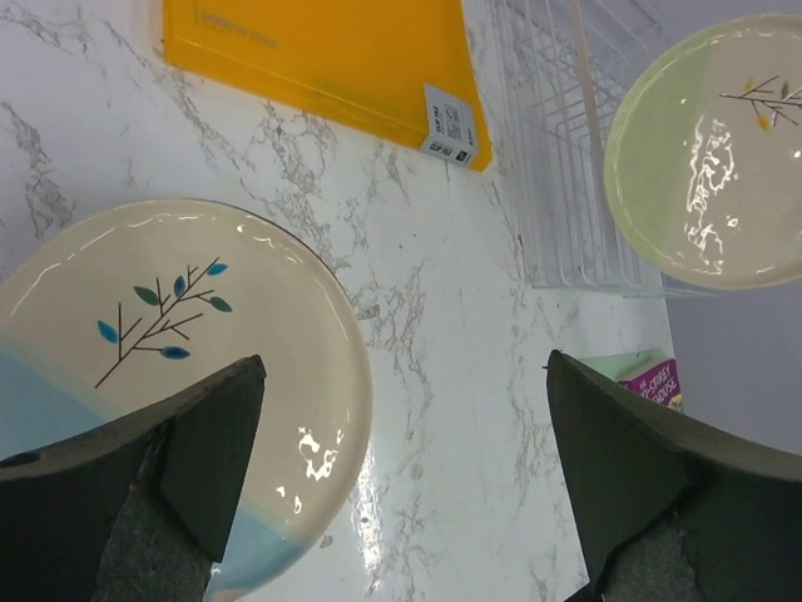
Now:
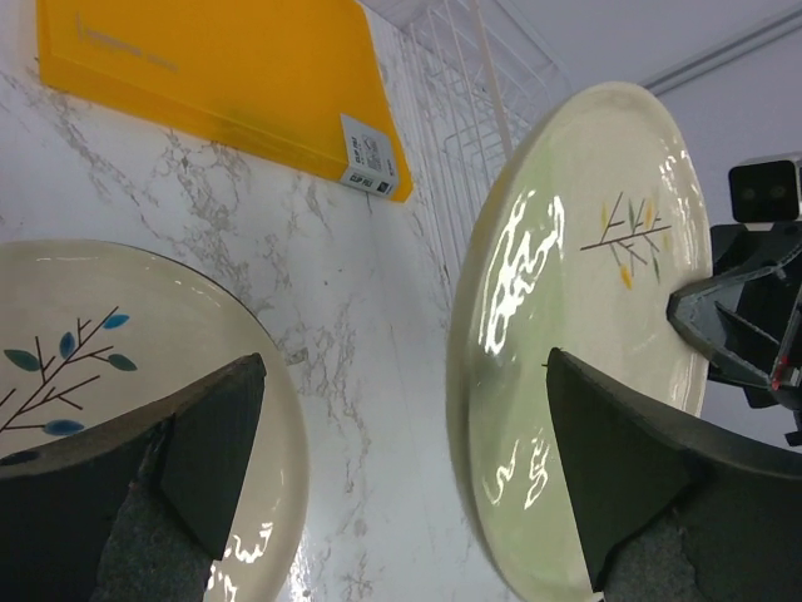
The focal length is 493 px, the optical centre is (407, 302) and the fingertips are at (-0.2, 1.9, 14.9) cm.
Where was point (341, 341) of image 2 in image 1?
[411, 302]
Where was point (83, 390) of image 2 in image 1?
[190, 324]
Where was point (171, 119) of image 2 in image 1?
[268, 91]
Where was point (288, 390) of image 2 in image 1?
[358, 342]
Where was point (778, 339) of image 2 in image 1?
out of view
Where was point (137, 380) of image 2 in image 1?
[231, 320]
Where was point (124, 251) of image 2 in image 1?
[225, 210]
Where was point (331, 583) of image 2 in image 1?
[387, 516]
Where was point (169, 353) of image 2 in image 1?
[258, 299]
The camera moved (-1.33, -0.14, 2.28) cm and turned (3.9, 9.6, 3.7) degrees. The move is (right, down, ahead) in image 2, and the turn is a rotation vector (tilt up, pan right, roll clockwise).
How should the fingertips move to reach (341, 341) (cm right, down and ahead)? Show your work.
Match in image 1: (411, 302)
Lens distortion: small
Corrected for the turn = (411, 302) rotated by (-3.9, -9.6, -3.7) degrees = (329, 338)
Shift in x = 329 - 341 = -12 px
Pixels from centre = 329 - 407 = -78 px
Depth = (focal length * move right - pixels from centre * move ahead) / shift = (493 * (-1.33) - (-78) * 2.28) / (-12) = (-655.69 - (-177.84)) / (-12) = -477.85 / (-12) = 39.8 cm
Right of the camera = (x - centre x) * depth / focal length = (341 - 407) * 39.8 / 493 = -5.3 cm
Down from the camera = (y - centre y) * depth / focal length = (341 - 302) * 39.8 / 493 = 3.1 cm
Offset = (right, down, depth) - fingertips = (-5.3, 3.1, 39.8) - (-0.2, 1.9, 14.9) = (-5.1, 1.2, 24.9) cm
Between the fingers? no
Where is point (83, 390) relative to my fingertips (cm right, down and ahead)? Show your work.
Match in image 1: (190, 324)
Lens distortion: small, but there's too little parallax to triangulate reliably
Depth ~ 21.2 cm
Right of the camera ~ -14.2 cm
Down from the camera ~ 3.8 cm
Offset = (right, down, depth) - fingertips = (-14.2, 3.8, 21.2) - (-0.2, 1.9, 14.9) = (-14.0, 1.9, 6.3) cm
Between the fingers? no
